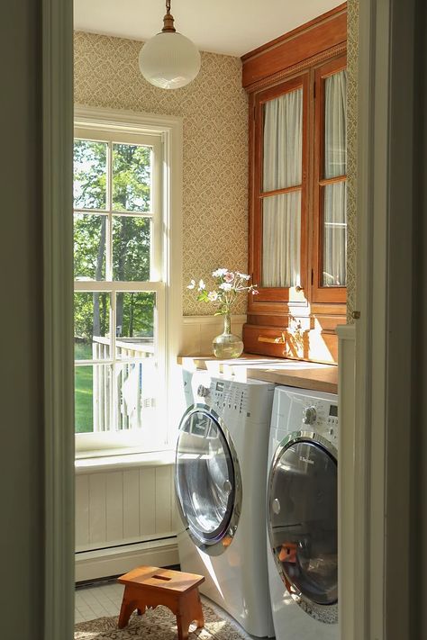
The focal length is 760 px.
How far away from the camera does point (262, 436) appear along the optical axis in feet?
10.0

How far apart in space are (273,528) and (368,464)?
1.13 meters

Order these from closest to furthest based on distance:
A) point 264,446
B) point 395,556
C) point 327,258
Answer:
point 395,556, point 264,446, point 327,258

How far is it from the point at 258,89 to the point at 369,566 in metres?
2.93

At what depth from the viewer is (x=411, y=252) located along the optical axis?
188cm

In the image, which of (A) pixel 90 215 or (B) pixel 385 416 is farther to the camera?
(A) pixel 90 215

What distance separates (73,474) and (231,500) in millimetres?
1845

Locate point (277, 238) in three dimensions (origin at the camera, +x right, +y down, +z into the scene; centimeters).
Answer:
(34, -44, 403)

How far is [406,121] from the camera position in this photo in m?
1.86

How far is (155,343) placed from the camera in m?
4.05

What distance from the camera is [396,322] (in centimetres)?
187

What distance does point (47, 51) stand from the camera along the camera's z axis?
1.39 m

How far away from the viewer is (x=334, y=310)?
3.57 meters

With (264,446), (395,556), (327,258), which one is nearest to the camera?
(395,556)

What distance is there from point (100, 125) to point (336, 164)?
4.01ft

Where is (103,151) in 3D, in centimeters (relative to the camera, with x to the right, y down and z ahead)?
(-57, -87, 392)

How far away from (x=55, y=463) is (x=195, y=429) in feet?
7.11

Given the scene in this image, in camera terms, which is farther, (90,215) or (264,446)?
(90,215)

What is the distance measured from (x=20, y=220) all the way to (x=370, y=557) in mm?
1179

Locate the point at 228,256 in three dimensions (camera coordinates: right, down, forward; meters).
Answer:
(0.08, -0.36, 4.21)

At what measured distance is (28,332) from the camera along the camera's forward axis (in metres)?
1.39

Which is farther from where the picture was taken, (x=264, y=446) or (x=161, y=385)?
(x=161, y=385)

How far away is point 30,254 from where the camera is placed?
1392 millimetres
